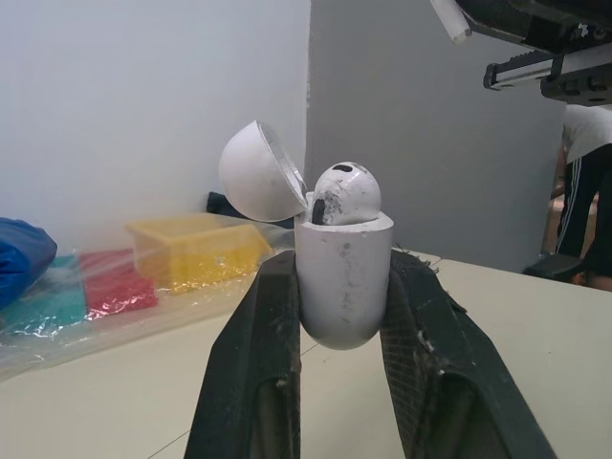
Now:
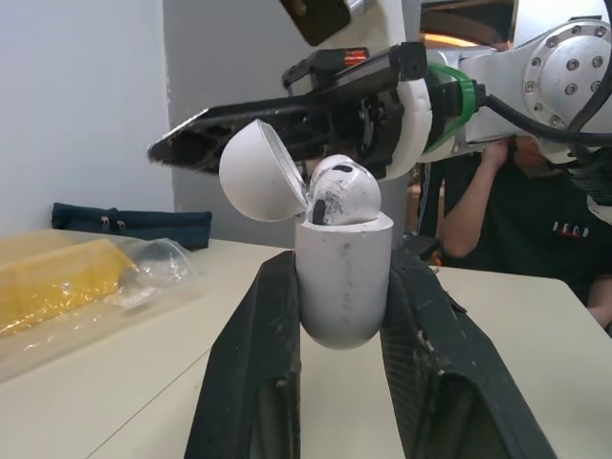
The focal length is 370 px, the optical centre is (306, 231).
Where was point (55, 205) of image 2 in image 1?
[210, 193]
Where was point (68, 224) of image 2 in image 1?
[219, 210]
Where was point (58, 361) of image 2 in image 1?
[217, 319]
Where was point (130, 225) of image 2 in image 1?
hidden
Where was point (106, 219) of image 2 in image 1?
hidden
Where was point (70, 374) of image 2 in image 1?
hidden
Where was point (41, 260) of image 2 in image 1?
[204, 236]
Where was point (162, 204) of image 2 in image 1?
hidden
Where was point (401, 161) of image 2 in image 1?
moved
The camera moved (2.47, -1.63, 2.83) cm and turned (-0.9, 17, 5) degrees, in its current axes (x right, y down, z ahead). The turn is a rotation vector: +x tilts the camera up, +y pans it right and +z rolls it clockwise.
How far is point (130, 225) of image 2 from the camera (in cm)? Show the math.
In image 1: hidden, so can't triangulate
Depth by eye ≈ 62.2 cm
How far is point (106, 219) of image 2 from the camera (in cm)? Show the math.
In image 1: hidden, so can't triangulate
Depth by eye ≈ 59.4 cm
